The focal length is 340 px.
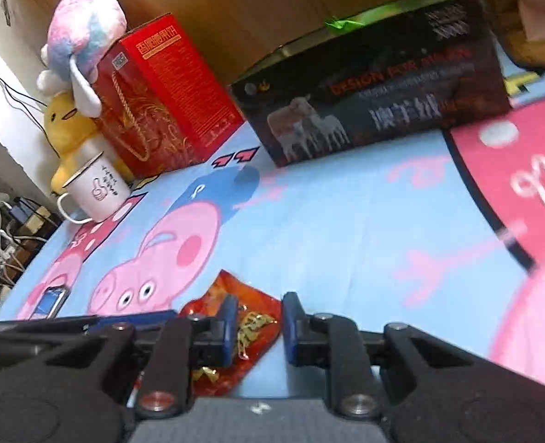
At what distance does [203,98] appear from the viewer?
43.8 centimetres

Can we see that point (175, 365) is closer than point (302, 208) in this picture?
Yes

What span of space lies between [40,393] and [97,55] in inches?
19.11

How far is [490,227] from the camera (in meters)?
0.14

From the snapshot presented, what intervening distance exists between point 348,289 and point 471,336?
0.216 feet

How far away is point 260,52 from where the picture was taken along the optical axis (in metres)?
0.44

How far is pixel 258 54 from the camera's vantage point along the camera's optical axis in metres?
0.44

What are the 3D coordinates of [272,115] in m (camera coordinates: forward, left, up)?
(0.264, 0.000, 0.085)

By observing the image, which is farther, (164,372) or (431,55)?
(431,55)

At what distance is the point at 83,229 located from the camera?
1.771 feet

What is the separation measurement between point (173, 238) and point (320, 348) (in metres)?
0.24

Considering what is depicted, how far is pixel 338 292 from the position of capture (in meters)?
0.16

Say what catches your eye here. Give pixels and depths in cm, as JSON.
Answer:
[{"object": "red box", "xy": [161, 96], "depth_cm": 39.0}, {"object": "black box", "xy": [372, 96], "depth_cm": 21.9}, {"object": "phone", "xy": [53, 301], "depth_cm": 35.2}, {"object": "white mug", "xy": [99, 191], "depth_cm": 47.9}]

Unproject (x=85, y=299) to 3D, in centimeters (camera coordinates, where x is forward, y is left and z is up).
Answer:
(31.9, 19.8, -8.3)

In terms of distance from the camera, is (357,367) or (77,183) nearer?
(357,367)

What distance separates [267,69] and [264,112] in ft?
0.13

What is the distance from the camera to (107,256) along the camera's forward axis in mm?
369

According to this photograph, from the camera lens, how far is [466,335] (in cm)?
11.0
